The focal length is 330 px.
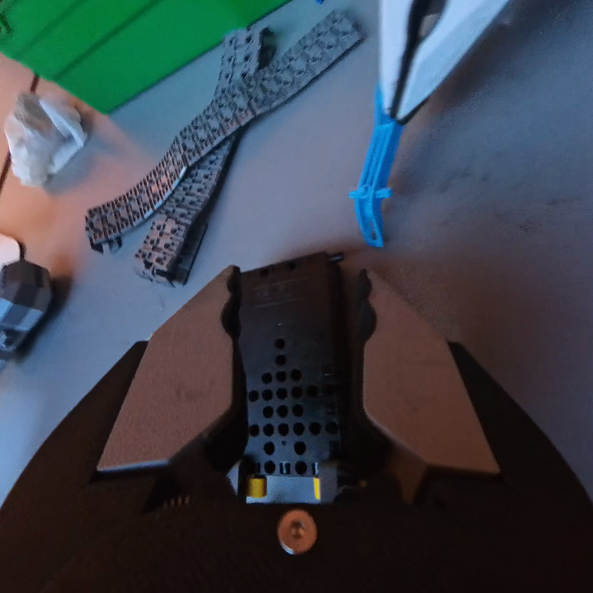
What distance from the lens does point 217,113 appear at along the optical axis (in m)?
0.246

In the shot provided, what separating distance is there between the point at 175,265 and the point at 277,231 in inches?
3.33

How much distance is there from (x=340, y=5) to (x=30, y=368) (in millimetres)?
393

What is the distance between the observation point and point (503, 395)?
7.5 centimetres

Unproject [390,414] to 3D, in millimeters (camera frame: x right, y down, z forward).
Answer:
(21, 26, 71)

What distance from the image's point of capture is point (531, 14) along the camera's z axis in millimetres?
175

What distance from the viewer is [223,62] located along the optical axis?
0.859 feet

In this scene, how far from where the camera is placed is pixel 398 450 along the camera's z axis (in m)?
0.065

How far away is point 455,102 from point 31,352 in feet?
1.280

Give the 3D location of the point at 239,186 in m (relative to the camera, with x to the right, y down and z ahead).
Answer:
(-0.042, -0.079, 0.241)

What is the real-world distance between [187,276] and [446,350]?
7.67 inches

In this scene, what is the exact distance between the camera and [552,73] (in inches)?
6.43

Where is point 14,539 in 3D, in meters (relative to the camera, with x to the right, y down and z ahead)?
(-0.045, 0.039, 0.052)

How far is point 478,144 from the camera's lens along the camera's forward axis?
171mm

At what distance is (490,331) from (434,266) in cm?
4.1

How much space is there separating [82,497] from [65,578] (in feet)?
0.046

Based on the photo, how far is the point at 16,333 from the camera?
0.285 m

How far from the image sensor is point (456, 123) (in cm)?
17.9
